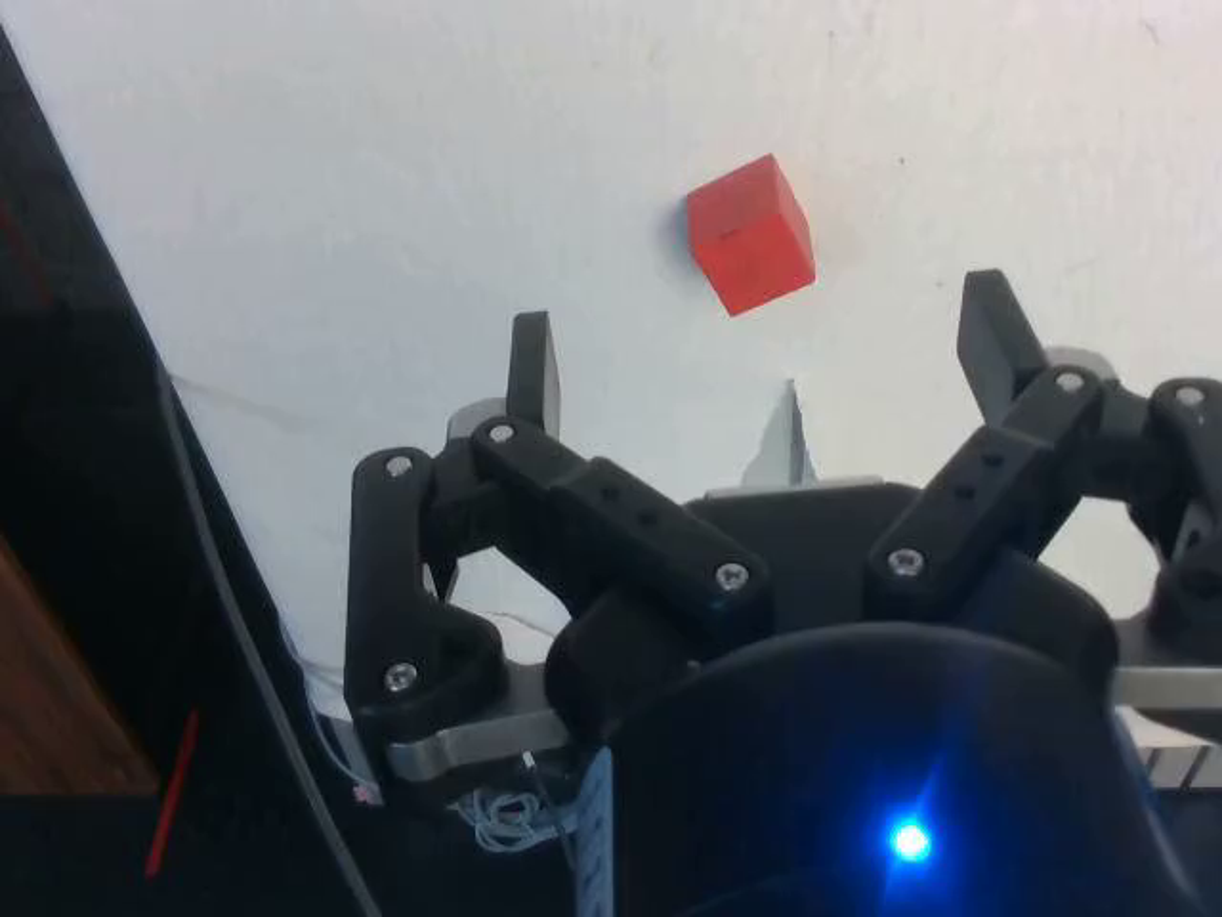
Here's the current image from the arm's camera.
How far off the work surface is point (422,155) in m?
0.000 meters
